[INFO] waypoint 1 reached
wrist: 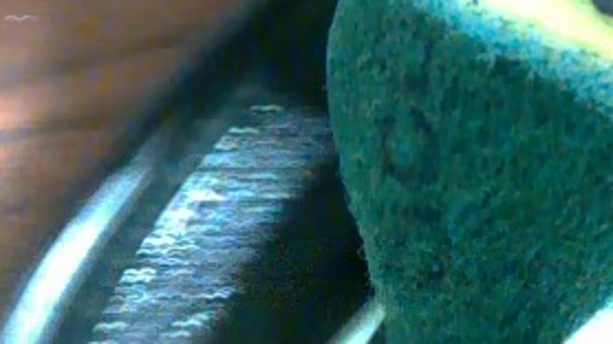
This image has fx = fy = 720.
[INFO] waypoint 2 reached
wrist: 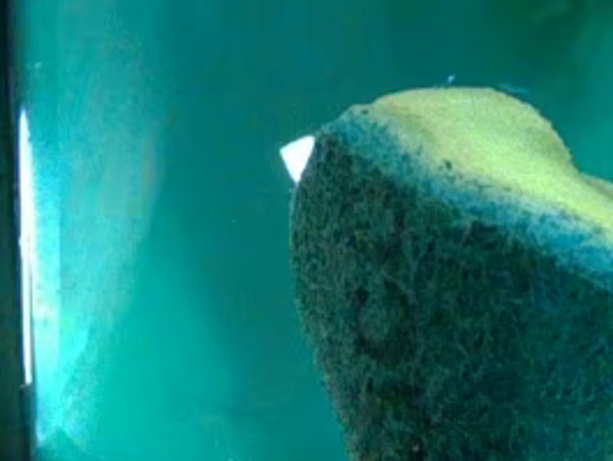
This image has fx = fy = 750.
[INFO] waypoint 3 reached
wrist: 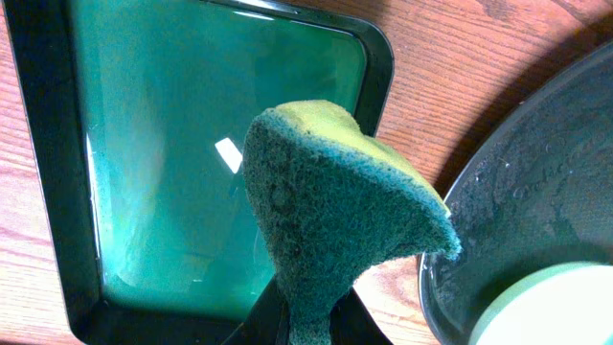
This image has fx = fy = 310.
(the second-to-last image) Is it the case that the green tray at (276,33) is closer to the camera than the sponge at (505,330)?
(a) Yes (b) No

b

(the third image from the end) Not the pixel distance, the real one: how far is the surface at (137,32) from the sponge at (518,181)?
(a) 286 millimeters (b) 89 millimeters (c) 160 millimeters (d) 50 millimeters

b

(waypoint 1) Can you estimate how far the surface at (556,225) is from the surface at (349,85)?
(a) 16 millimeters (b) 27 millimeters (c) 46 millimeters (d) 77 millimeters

b

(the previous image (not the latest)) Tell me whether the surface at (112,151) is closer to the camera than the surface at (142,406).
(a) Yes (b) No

a

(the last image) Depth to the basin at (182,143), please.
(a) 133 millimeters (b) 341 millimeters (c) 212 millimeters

c

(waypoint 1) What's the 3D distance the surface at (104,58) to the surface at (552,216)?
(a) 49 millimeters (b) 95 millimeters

b

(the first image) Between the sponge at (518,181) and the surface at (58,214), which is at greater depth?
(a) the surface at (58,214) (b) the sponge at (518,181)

a

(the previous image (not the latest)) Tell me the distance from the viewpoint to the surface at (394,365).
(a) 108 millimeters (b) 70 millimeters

b

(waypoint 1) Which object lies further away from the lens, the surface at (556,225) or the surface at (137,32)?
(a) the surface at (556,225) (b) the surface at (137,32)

b

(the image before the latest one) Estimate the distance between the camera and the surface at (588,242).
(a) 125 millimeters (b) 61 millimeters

b

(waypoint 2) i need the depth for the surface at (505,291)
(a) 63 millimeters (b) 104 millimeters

a

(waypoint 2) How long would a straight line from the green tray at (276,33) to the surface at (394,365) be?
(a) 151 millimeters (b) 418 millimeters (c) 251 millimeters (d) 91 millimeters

a

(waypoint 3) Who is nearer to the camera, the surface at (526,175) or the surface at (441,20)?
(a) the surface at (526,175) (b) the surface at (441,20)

b

